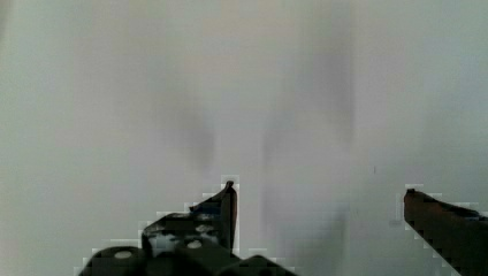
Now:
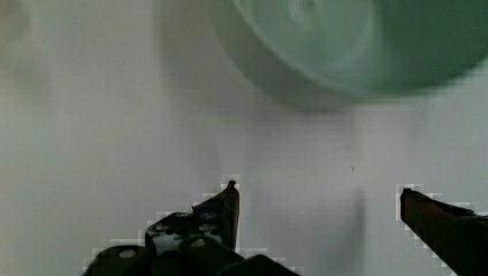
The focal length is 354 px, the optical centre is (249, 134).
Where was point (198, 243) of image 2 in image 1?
on the gripper
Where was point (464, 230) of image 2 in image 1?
on the gripper
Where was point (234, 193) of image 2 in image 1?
on the gripper
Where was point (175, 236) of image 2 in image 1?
on the gripper
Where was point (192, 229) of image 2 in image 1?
on the gripper
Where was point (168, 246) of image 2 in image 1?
on the gripper
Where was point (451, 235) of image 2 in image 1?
on the gripper
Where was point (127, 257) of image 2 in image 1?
on the gripper
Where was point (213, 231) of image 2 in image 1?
on the gripper
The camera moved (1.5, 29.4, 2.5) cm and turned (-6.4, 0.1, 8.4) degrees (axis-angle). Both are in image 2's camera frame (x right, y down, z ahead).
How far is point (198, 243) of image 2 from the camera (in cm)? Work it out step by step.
Same point in image 1: it moves with the camera, so can't triangulate
Depth: about 10.3 cm
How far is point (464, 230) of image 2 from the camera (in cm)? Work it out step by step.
Same point in image 1: it moves with the camera, so can't triangulate
Depth: about 12.4 cm
